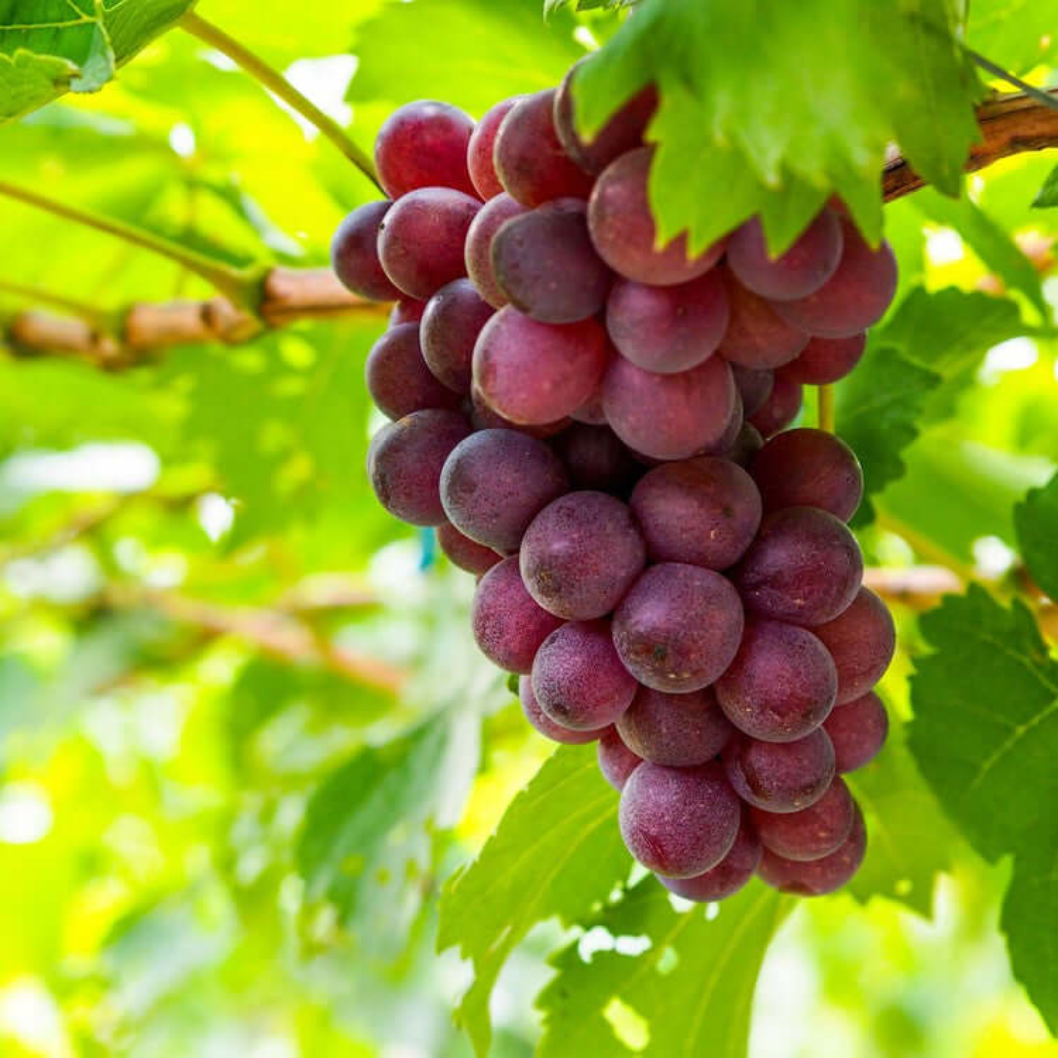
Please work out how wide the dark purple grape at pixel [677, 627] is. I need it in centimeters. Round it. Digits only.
2

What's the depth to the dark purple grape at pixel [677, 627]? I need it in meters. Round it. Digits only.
0.30

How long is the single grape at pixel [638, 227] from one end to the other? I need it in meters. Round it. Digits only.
0.02

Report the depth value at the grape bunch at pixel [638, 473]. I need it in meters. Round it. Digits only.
0.32

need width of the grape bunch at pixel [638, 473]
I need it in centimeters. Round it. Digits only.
9

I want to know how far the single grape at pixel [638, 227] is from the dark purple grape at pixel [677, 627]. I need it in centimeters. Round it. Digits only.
7

